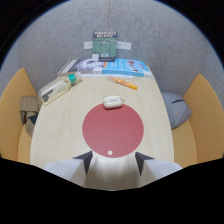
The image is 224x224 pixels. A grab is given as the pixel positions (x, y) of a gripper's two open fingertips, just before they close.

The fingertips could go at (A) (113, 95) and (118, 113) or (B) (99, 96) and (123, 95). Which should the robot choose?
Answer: A

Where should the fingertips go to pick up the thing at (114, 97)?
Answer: [[100, 105], [126, 102]]

